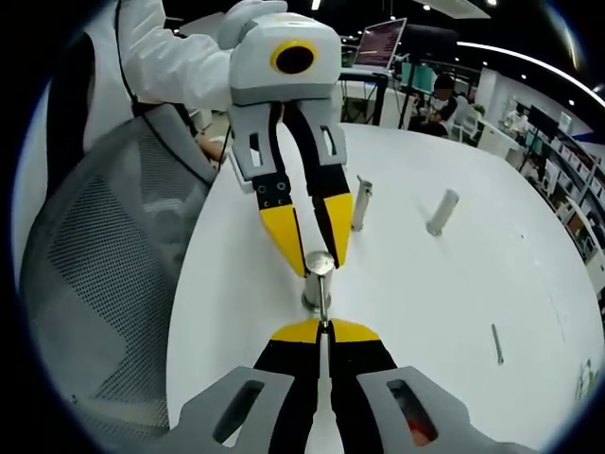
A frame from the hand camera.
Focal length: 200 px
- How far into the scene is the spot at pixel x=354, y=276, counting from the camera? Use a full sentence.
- Looking through the camera, the spot at pixel x=354, y=276 is about 196mm away.
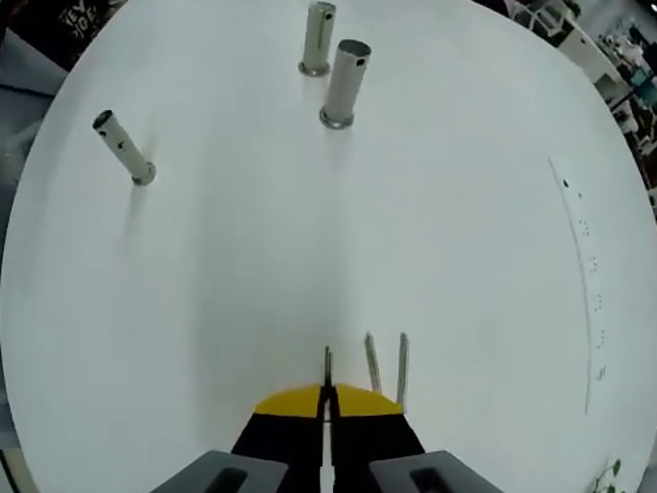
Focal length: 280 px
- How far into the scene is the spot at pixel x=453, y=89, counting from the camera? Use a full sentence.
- Looking through the camera, the spot at pixel x=453, y=89 is about 229mm away.
